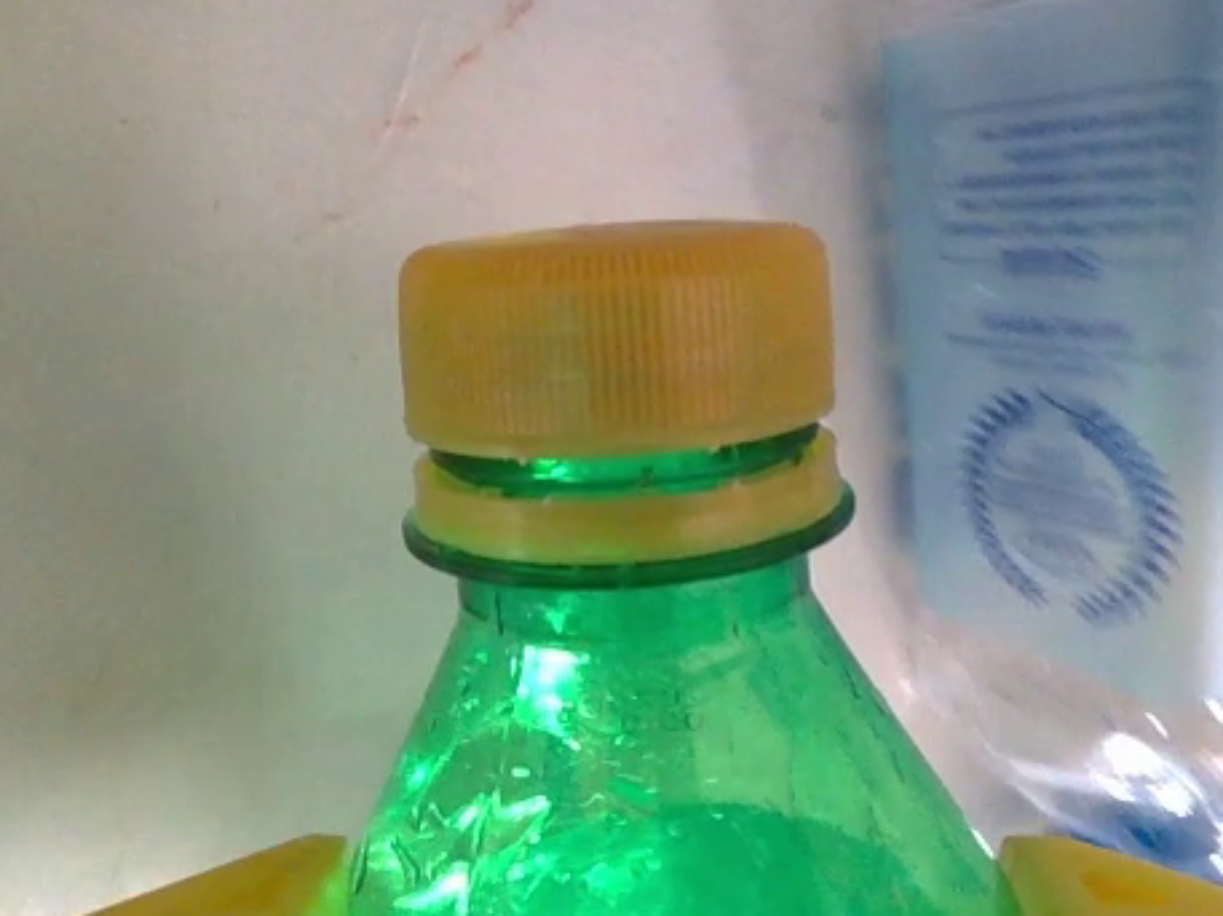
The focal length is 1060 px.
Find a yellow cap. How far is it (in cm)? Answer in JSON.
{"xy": [673, 333], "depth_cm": 6.3}
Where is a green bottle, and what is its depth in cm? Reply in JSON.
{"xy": [678, 906], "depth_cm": 6.9}
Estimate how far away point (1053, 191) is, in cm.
11.1
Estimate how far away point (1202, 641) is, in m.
0.114
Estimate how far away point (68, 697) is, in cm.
10.4
